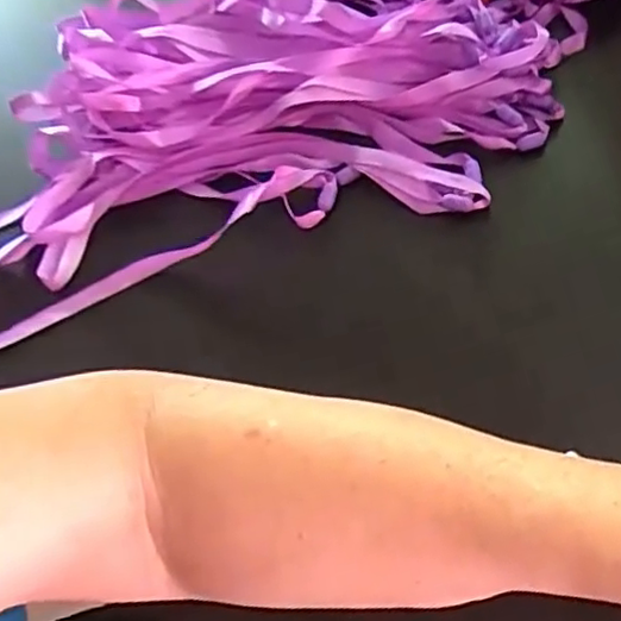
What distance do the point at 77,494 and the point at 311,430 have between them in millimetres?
81

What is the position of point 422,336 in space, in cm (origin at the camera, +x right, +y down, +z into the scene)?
(6.8, 1.4, 42.2)

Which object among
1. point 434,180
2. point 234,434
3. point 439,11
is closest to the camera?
point 234,434

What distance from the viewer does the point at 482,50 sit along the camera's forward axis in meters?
0.392

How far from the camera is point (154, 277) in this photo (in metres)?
0.416

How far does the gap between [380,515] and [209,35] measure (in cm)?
33.0

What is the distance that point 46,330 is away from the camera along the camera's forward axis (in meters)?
0.418

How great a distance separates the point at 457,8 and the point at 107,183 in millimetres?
232

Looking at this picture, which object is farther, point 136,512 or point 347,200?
point 347,200

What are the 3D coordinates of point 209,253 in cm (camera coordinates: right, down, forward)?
(-5.3, -3.3, 41.5)

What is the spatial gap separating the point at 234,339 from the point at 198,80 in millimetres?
155

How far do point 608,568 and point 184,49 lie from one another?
1.237 ft

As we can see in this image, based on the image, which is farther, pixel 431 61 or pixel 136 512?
pixel 431 61

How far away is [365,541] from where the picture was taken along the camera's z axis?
26.7cm

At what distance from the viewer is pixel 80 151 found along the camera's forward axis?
0.450 meters

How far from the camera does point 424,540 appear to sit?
0.848 feet

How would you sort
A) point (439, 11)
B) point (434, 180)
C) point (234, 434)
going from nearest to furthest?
1. point (234, 434)
2. point (434, 180)
3. point (439, 11)

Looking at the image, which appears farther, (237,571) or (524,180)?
(524,180)

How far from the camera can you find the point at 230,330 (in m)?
0.428

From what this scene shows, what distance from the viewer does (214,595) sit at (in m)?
0.306

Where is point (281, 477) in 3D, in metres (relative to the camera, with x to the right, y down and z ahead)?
(-0.008, 0.059, 0.273)

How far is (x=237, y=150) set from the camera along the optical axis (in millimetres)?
429

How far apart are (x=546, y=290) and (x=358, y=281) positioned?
0.110 meters
